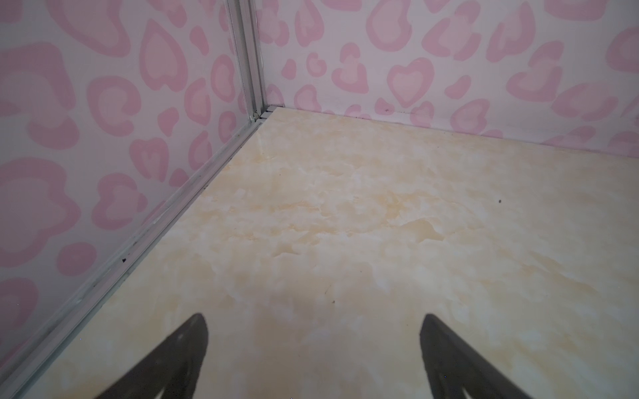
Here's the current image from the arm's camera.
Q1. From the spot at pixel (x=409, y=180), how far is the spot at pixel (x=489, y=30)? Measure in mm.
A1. I get 236 mm.

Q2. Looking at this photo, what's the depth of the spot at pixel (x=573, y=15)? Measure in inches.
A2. Roughly 11.3 in from the viewpoint.

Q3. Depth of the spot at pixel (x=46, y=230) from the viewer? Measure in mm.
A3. It's about 211 mm away.

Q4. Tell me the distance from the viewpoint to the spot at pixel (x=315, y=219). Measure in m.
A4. 0.253 m from the camera.

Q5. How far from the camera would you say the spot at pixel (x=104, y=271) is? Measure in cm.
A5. 25.3 cm from the camera.

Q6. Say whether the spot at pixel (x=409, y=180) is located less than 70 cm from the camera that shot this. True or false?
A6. true

